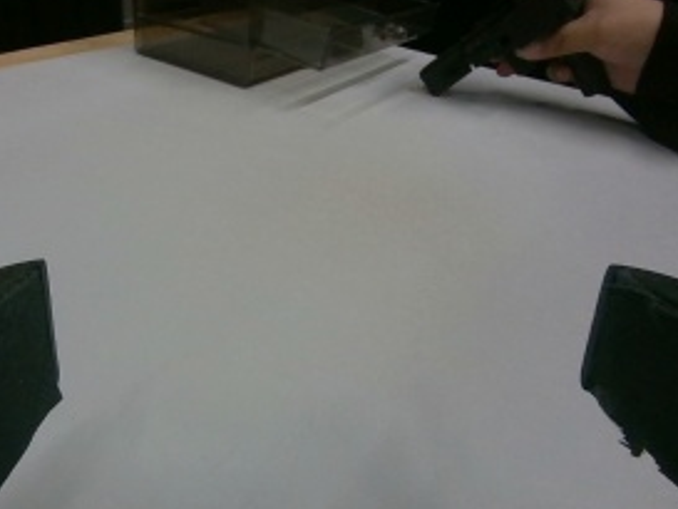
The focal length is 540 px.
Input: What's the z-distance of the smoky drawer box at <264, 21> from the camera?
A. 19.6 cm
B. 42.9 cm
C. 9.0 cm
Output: B
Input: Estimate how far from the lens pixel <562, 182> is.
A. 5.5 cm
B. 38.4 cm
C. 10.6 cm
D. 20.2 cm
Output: B
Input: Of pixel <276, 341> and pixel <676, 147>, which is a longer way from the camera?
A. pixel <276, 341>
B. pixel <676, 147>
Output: B
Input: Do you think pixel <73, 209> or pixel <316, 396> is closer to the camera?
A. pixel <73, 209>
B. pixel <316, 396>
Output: B
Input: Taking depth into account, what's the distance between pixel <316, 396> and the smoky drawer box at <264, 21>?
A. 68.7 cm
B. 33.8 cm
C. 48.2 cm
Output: B
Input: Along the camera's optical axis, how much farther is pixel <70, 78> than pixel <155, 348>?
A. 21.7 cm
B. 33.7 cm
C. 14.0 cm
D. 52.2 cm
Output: A
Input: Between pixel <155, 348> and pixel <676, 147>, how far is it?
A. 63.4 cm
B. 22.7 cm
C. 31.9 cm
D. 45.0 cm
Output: D
